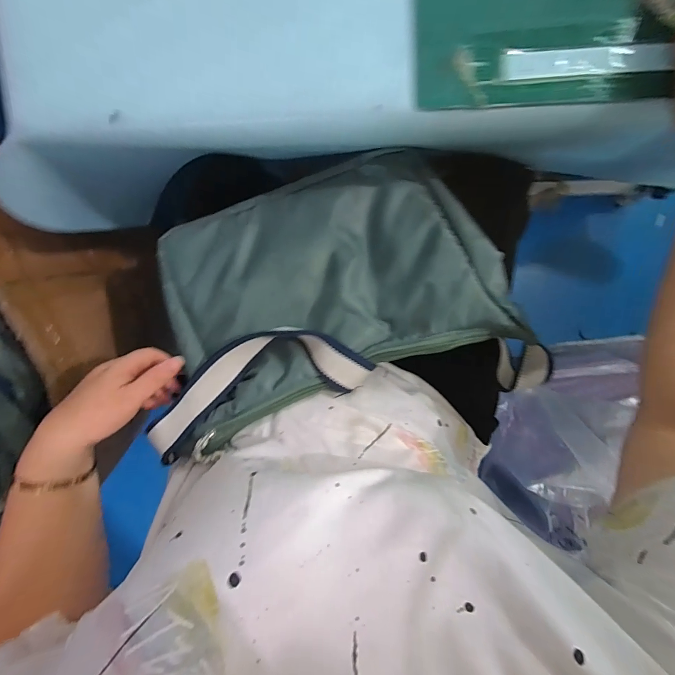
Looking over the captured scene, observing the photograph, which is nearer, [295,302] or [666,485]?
[666,485]

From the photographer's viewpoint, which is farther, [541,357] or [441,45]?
[541,357]

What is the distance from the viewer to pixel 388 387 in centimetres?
39.9

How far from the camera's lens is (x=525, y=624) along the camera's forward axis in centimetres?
19.1

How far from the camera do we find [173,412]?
1.175 ft

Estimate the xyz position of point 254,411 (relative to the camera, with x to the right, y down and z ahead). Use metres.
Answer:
(-0.084, 0.074, 0.349)

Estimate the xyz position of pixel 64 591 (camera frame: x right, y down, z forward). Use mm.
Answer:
(-244, 228, 310)

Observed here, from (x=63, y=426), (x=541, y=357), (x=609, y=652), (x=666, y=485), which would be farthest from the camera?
(x=541, y=357)

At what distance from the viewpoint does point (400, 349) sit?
36.3 cm

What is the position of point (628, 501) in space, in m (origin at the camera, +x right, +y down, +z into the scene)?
(0.212, 0.119, 0.252)

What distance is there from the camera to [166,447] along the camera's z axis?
0.350 metres

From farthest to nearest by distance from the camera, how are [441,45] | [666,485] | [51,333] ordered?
[51,333]
[441,45]
[666,485]

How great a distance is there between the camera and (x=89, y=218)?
437 mm

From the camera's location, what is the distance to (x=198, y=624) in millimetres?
179

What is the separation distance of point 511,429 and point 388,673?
727mm

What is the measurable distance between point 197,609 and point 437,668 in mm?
132

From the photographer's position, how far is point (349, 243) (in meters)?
0.388

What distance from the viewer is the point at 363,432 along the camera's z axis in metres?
0.346

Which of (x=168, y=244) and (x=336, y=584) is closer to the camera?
(x=336, y=584)

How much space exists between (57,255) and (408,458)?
0.592 m

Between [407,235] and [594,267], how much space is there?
0.919 metres

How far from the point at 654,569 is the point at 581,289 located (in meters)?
1.032
